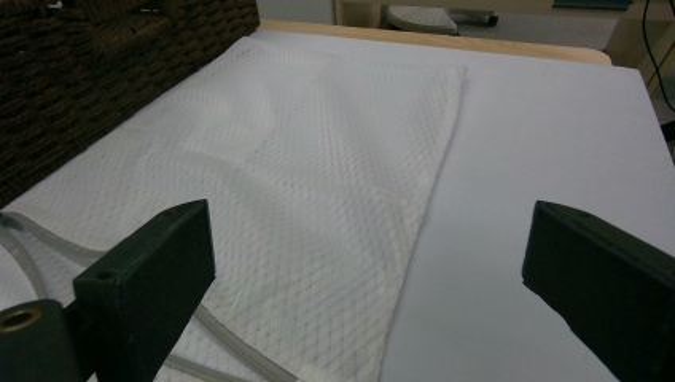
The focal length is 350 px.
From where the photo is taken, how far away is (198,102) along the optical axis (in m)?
0.338

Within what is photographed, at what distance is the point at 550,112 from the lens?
290mm

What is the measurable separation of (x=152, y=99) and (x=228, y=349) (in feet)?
0.914

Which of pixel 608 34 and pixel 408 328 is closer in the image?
pixel 408 328

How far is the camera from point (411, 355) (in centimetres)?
16.4

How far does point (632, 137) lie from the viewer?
0.261 meters

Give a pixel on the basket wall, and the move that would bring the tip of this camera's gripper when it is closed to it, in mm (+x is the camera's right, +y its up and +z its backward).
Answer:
[72, 88], offset (-224, 90, -167)

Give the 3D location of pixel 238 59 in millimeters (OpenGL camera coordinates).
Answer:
(-114, 151, -398)

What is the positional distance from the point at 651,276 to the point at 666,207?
0.697ft

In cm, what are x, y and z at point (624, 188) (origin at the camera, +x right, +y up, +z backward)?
(19.0, 0.1, -22.6)

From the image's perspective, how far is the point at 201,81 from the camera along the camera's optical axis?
36.9 centimetres

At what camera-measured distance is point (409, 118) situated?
0.967ft

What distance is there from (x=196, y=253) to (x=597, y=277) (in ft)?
0.293

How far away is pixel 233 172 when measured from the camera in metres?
0.262

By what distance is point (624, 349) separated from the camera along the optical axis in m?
0.066

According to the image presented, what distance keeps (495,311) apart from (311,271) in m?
0.100

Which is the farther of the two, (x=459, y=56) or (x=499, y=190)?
(x=459, y=56)

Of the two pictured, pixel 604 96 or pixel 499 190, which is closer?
pixel 499 190

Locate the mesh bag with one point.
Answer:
[319, 183]
